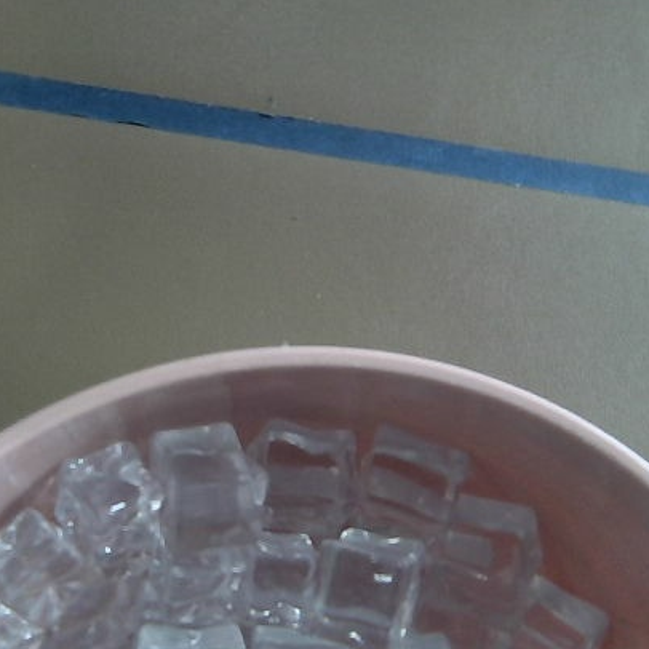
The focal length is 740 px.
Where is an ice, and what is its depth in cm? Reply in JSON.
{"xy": [312, 464], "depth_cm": 18.0}
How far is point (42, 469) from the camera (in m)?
0.159
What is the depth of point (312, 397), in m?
0.159
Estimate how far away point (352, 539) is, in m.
0.176
